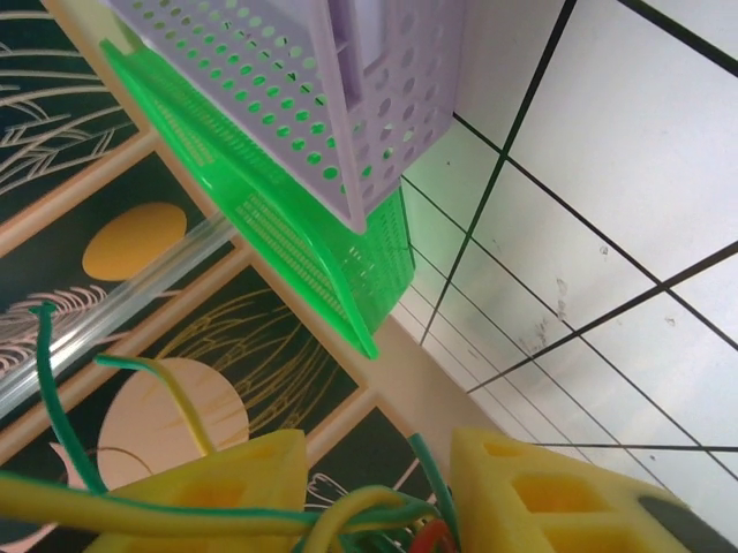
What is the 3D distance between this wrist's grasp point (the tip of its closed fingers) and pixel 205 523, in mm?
42

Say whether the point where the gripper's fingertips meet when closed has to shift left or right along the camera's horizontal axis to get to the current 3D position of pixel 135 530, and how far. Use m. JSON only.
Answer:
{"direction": "left", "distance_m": 0.032}

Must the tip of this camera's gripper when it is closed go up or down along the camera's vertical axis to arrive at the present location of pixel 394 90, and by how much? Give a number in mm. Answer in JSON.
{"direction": "up", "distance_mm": 111}

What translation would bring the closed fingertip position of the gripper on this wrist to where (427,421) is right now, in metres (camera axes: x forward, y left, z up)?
(0.665, -0.095, -0.198)

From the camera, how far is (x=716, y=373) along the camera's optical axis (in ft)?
0.737

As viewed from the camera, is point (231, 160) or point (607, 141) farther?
point (231, 160)

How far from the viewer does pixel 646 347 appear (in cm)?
25.6

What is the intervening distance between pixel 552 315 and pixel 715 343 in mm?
110

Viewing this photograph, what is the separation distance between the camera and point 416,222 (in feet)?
1.281

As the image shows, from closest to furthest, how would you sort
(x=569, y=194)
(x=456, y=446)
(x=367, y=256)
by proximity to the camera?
(x=456, y=446)
(x=569, y=194)
(x=367, y=256)

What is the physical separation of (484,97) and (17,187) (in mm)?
574

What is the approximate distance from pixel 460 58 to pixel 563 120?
0.058 metres

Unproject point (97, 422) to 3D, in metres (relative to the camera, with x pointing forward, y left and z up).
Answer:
(0.769, 0.462, -0.240)

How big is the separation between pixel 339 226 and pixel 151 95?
0.192 m

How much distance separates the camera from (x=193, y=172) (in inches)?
23.80

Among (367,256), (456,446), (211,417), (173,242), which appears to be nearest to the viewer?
(456,446)

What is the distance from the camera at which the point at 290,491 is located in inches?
2.66

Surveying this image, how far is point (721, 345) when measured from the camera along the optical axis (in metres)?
0.209

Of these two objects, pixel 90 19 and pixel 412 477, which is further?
pixel 412 477

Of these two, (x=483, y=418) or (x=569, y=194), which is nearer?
(x=569, y=194)

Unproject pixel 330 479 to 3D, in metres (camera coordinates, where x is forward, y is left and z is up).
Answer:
(0.735, 0.062, -0.322)

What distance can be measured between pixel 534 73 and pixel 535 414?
407 millimetres

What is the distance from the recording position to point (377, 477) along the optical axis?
73.4 centimetres

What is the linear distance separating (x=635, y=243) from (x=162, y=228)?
0.749 metres

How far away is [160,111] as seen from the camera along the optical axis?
0.521 m

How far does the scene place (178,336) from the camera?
2.677 feet

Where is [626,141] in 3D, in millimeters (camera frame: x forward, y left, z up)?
(174, -100, 54)
